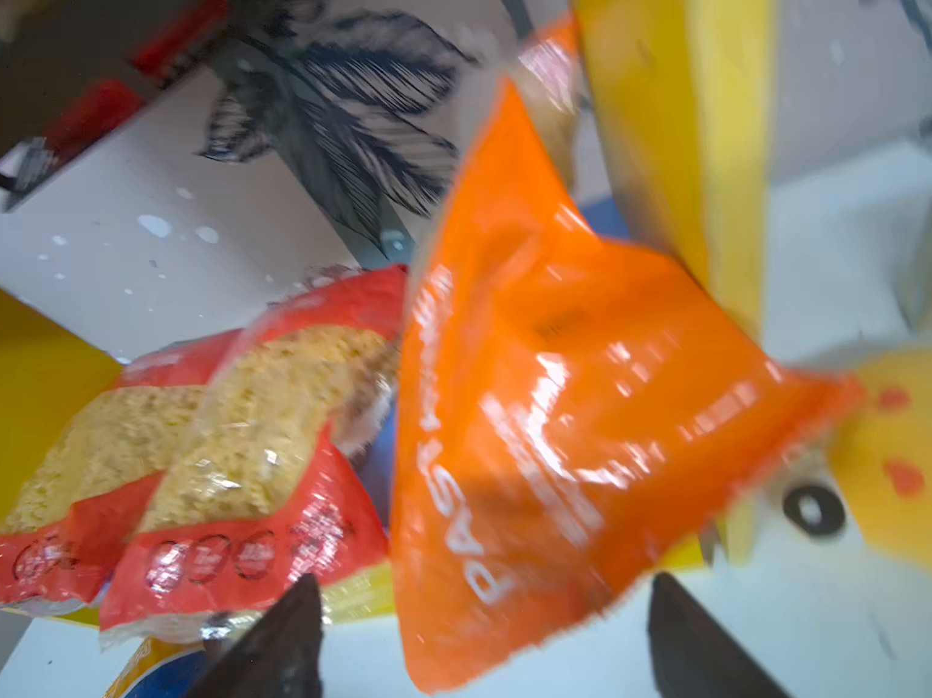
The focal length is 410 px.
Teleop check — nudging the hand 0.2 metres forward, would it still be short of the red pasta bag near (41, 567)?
Nope.
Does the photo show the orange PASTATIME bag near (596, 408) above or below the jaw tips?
Above.
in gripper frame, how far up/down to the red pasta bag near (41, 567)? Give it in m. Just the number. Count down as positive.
0.133
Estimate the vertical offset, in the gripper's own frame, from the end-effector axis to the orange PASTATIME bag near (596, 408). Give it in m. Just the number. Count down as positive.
-0.023
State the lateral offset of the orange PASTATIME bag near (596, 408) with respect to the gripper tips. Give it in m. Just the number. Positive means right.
0.033
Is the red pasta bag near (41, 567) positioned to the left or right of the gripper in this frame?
left
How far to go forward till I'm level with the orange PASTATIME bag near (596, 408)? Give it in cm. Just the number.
3.6
